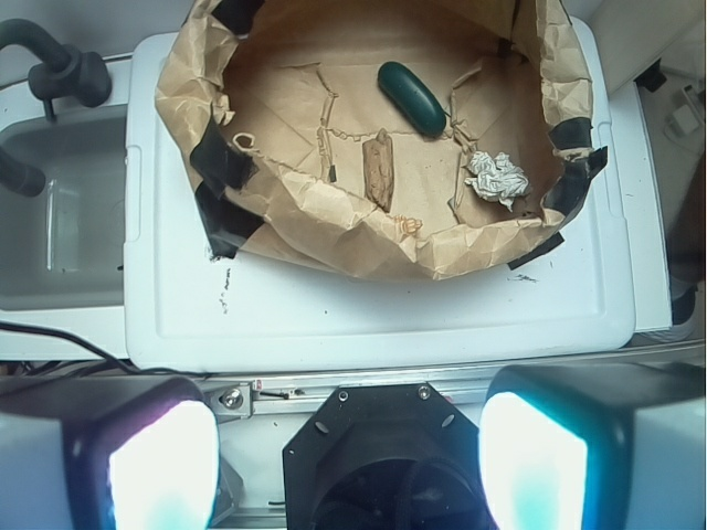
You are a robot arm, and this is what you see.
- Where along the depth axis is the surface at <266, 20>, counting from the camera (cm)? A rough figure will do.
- Looking through the camera, the surface at <266, 20> is about 27 centimetres away.
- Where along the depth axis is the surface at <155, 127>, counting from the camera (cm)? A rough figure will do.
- Looking through the camera, the surface at <155, 127> is about 31 centimetres away.
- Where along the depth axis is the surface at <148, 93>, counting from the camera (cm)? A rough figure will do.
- Looking through the camera, the surface at <148, 93> is about 31 centimetres away.
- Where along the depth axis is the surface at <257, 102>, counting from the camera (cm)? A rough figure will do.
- Looking through the camera, the surface at <257, 102> is about 30 centimetres away.
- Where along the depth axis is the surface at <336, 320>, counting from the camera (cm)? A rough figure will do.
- Looking through the camera, the surface at <336, 320> is about 29 centimetres away.
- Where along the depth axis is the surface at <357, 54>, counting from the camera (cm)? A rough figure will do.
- Looking through the camera, the surface at <357, 54> is about 30 centimetres away.
